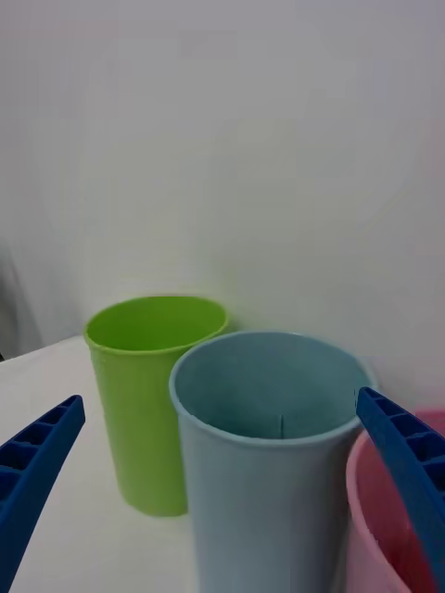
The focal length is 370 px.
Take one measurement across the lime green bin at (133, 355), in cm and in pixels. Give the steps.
Actual size ≈ 24.9 cm
Opposite edges: (120, 488), (163, 296)
Size in the image = √((163 - 120)² + (488 - 296)²) = 197 px
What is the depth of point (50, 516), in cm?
43.2
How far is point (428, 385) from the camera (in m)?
0.302
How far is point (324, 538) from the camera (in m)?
0.265
